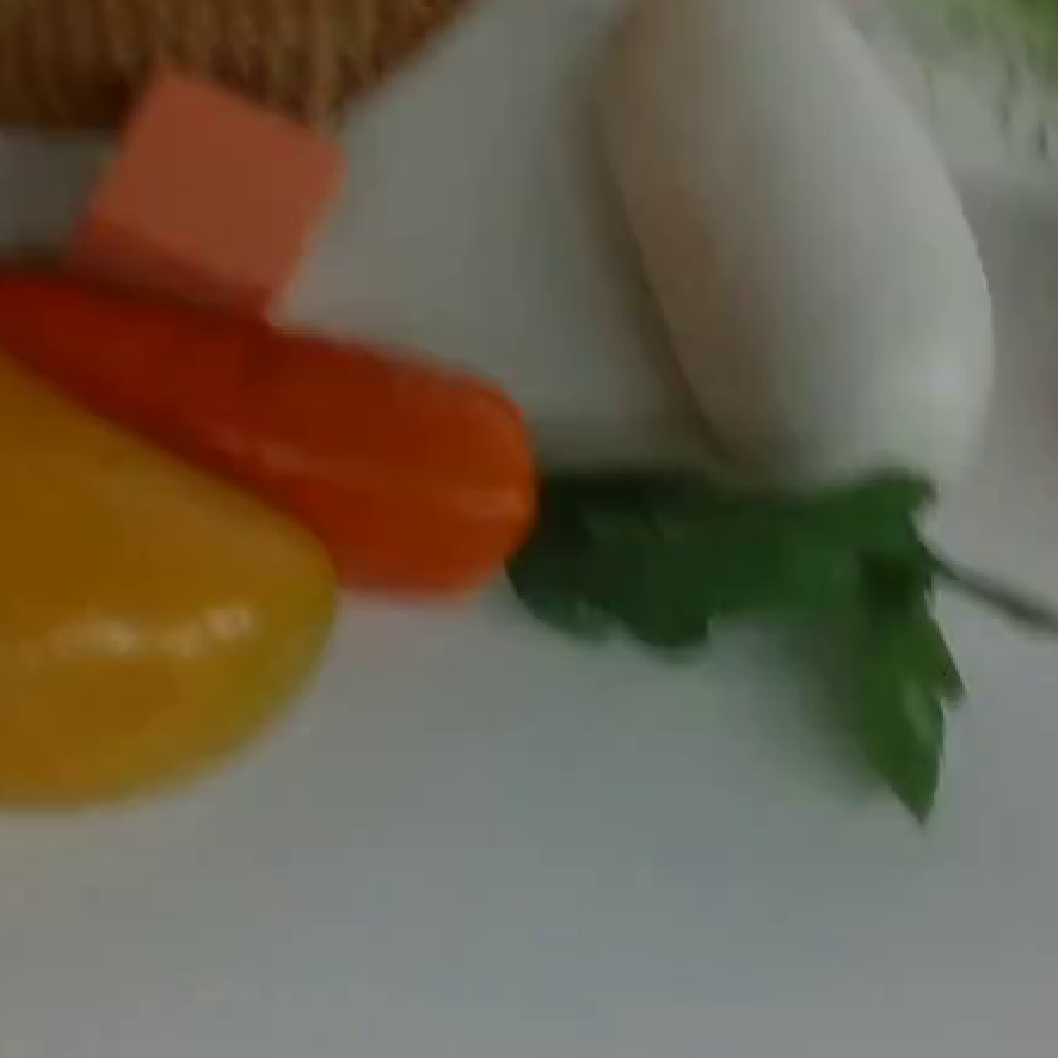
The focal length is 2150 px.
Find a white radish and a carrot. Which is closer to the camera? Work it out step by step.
White radish: at (798, 223), depth ≈ 40.0 cm
Carrot: at (352, 433), depth ≈ 34.0 cm
Comparison: 34.0 < 40.0
Closer: carrot
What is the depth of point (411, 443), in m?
0.342
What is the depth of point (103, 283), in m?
0.348
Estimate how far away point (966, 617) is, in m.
0.437
